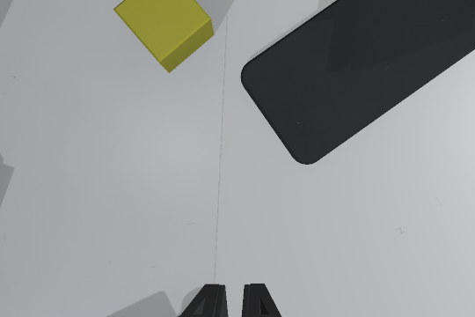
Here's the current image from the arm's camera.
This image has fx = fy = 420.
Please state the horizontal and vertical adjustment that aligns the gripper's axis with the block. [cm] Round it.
4 cm left and 7 cm up
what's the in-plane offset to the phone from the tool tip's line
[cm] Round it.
6 cm right and 4 cm up
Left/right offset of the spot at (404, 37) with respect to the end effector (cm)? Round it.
9 cm right
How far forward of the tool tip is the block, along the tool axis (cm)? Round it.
~12 cm
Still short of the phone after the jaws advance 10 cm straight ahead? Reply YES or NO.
YES
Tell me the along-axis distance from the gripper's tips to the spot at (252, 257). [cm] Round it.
~10 cm
